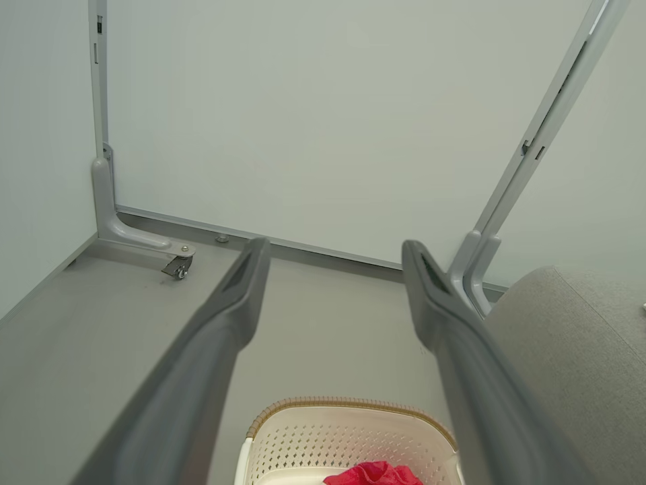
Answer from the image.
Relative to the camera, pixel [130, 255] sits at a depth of 79.4cm.
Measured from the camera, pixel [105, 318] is 66.7cm away.
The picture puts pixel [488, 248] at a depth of 93.2cm.
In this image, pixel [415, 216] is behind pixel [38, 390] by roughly 36.0cm.
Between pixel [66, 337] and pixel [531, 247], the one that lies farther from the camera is pixel [531, 247].
